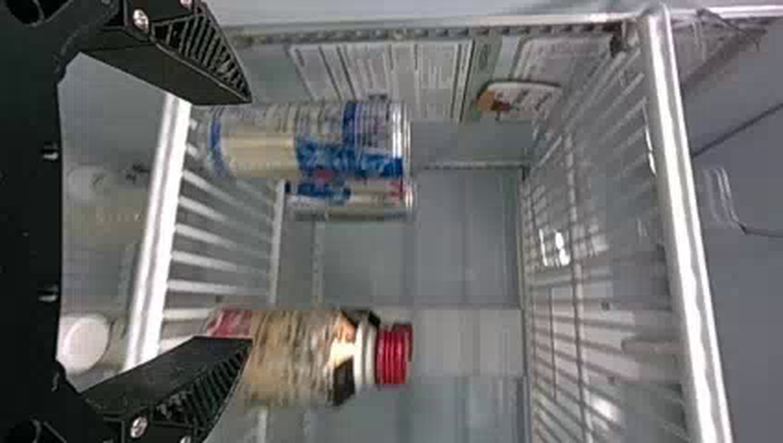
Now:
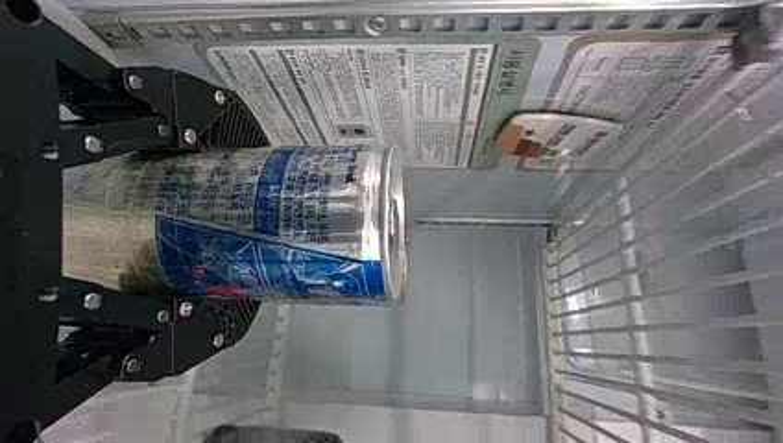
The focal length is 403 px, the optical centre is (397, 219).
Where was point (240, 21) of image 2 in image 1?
[318, 32]
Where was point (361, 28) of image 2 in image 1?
[391, 35]
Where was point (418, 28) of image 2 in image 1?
[425, 34]
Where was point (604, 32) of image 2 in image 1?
[538, 33]
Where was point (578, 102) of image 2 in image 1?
[531, 74]
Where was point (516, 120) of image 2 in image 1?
[490, 87]
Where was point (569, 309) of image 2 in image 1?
[537, 226]
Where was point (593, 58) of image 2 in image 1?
[535, 47]
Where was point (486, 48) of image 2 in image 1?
[468, 44]
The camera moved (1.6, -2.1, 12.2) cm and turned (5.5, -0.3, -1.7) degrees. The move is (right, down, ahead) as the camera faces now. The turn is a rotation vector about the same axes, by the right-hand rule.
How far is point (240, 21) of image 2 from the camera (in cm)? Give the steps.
In image 1: (318, 32)
Lens distortion: small
Corrected for the turn = (318, 32) rotated by (-5.5, 0.3, 1.7) degrees = (328, 75)
Disparity in x = 328 - 240 = 88 px
Pixels from centre = 328 - 397 = -69 px
Depth = (focal length × move right - pixels from centre × move ahead) / disparity = (403 × 1.6 - (-69) × 12.2) / 88 = (644.8 - (-841.8)) / 88 = 1486.6 / 88 = 16.9 cm
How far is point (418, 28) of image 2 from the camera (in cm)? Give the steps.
In image 1: (425, 34)
Lens distortion: small
Corrected for the turn = (425, 34) rotated by (-5.5, 0.3, 1.7) degrees = (431, 80)
Disparity in y = 80 - 28 = 52 px
Pixels from centre = 80 - 219 = -139 px
Depth = (focal length × move down - pixels from centre × move ahead) / disparity = (403 × (-2.1) - (-139) × 12.2) / 52 = (-846.3 - (-1695.8)) / 52 = 849.5 / 52 = 16.3 cm
